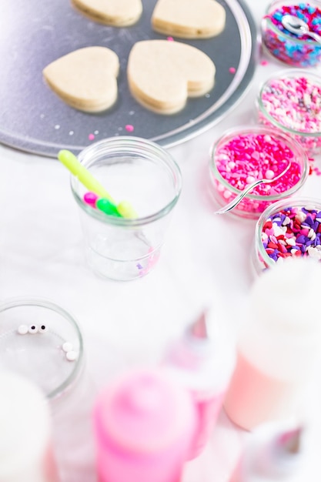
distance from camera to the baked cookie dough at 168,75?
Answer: around 77.2 cm
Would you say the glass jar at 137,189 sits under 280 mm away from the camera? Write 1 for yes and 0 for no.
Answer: 0
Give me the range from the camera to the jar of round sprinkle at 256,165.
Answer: around 71.8 cm
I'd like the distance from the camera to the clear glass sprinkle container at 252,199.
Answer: around 68.5 cm
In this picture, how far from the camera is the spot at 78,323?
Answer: around 62.2 cm
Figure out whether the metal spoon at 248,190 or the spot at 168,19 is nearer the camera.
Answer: the metal spoon at 248,190
